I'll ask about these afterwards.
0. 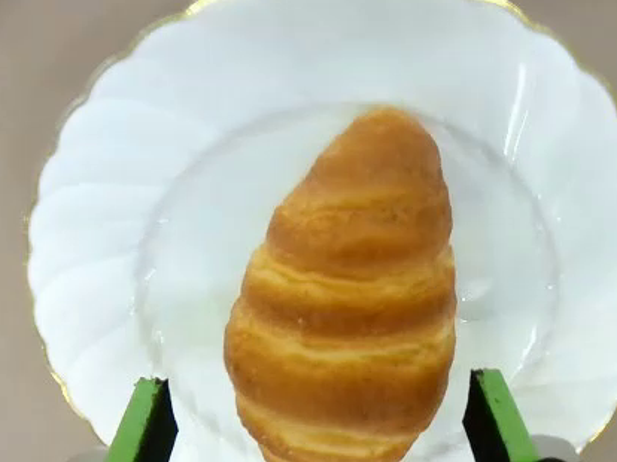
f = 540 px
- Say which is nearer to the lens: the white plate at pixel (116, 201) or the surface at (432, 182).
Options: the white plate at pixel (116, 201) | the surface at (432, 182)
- the surface at (432, 182)
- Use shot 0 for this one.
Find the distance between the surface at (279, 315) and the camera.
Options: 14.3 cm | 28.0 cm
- 14.3 cm
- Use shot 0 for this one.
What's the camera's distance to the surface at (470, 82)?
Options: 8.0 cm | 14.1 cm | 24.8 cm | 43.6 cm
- 14.1 cm
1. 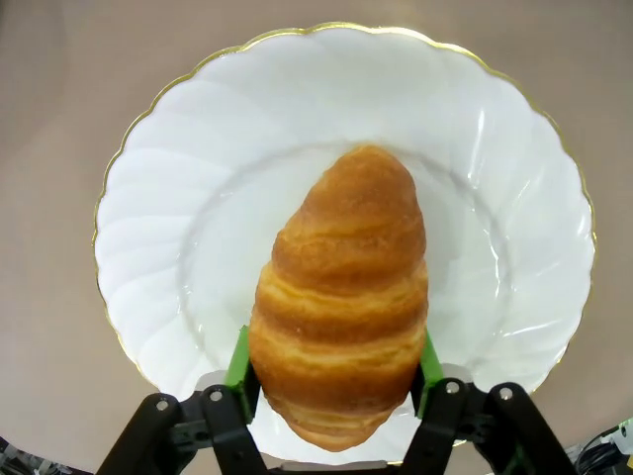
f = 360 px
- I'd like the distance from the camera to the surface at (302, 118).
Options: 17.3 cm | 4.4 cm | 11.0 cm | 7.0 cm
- 11.0 cm
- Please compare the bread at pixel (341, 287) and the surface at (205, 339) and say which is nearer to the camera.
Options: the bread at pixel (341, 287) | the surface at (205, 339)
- the bread at pixel (341, 287)
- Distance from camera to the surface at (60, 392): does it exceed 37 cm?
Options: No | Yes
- No
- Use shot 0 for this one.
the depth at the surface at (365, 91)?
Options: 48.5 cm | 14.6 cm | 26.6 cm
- 14.6 cm
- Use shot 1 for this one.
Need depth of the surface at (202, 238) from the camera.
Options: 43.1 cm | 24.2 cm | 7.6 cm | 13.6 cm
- 13.6 cm
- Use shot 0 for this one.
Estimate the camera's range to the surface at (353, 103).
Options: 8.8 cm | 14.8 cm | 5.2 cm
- 14.8 cm
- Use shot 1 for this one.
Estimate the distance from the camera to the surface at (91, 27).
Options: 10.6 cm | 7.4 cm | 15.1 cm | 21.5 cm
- 10.6 cm
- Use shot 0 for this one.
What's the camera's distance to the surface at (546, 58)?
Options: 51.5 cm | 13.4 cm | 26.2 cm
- 13.4 cm
